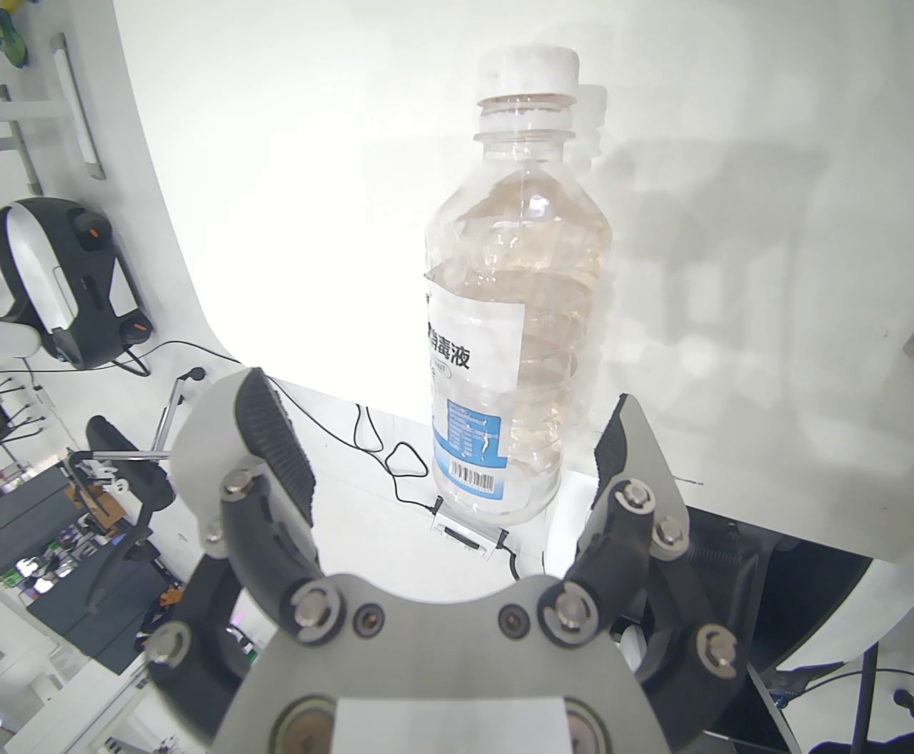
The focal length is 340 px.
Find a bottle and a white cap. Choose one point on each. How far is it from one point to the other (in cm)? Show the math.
Bottle: pixel (515, 247), depth ≈ 9.7 cm
White cap: pixel (528, 69), depth ≈ 7.9 cm
Difference across the image ≈ 3.8 cm
Depth difference = 9.7 - 7.9 = 1.8 cm
Total distance = sqrt(difference across the image^2 + depth difference^2) = sqrt(3.8^2 + 1.8^2) = 4.2 cm
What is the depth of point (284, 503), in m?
0.086
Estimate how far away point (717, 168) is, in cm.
11.3
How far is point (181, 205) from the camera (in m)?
0.233
